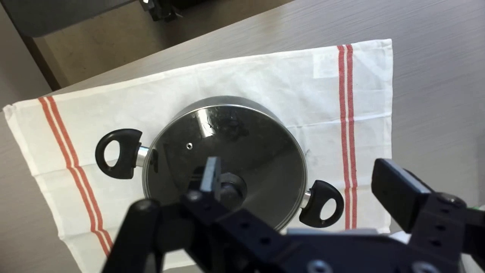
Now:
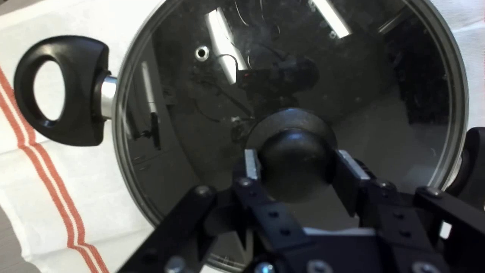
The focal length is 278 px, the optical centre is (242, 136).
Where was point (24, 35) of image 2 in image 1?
[80, 104]
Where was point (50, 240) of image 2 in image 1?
[79, 226]
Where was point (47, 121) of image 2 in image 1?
[109, 168]
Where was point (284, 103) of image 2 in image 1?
[226, 168]
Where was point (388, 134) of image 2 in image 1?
[273, 184]
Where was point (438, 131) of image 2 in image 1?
[295, 183]
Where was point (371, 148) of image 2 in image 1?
[266, 189]
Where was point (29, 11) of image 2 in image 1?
[86, 92]
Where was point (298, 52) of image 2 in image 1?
[233, 147]
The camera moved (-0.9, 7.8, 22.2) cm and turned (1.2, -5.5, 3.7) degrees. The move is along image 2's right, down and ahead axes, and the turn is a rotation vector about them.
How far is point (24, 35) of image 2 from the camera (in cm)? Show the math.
Same point in image 1: (80, 104)
Lens distortion: small
With the camera's turn undone = (80, 104) rotated by (-1.2, 5.5, -3.7) degrees = (113, 120)
Disparity in x = 113 − 24 = 89 px
Pixels from centre = 113 − 242 = -129 px
Depth = (focal length × move right − pixels from centre × move ahead) / disparity = (278 × (-0.9) − (-129) × 22.2) / 89 = (-250.2 − (-2863.8)) / 89 = 2613.6 / 89 = 29.4 cm
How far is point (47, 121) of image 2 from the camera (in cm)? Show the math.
Same point in image 1: (109, 168)
Lens distortion: small
With the camera's turn undone = (109, 168) rotated by (-1.2, 5.5, -3.7) degrees = (143, 180)
Disparity in x = 143 − 47 = 96 px
Pixels from centre = 143 − 242 = -99 px
Depth = (focal length × move right − pixels from centre × move ahead) / disparity = (278 × (-0.9) − (-99) × 22.2) / 96 = (-250.2 − (-2197.8)) / 96 = 1947.6 / 96 = 20.3 cm
